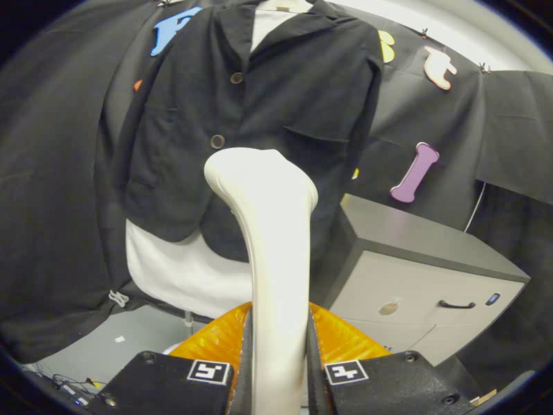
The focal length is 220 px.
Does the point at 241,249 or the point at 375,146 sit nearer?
the point at 241,249

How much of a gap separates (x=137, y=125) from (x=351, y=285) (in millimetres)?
465

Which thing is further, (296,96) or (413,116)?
(413,116)

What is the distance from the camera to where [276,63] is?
285mm

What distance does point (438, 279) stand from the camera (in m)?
0.265

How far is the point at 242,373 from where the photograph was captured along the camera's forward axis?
0.061 metres

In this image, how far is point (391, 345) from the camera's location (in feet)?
1.036

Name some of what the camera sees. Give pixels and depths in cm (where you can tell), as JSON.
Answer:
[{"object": "grey cabinet", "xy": [424, 267], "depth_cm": 26.3}, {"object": "white garment", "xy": [179, 271], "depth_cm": 35.3}, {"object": "hanger", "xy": [287, 0]}, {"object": "garment steamer", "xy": [270, 267], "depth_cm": 12.3}, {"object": "dark jacket", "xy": [249, 121], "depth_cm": 31.1}]

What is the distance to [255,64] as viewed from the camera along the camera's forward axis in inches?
11.25

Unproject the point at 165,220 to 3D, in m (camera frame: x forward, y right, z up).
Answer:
(0.334, -0.181, -0.022)

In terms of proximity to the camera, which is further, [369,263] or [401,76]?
[401,76]

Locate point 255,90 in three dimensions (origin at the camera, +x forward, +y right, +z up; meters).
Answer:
(0.299, -0.034, 0.208)

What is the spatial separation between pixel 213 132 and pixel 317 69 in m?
0.202

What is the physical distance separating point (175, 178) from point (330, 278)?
0.297 m

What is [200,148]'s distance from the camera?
320 mm

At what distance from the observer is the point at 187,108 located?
305 mm

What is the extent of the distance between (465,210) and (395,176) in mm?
415

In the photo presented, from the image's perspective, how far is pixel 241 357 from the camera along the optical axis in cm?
7.4
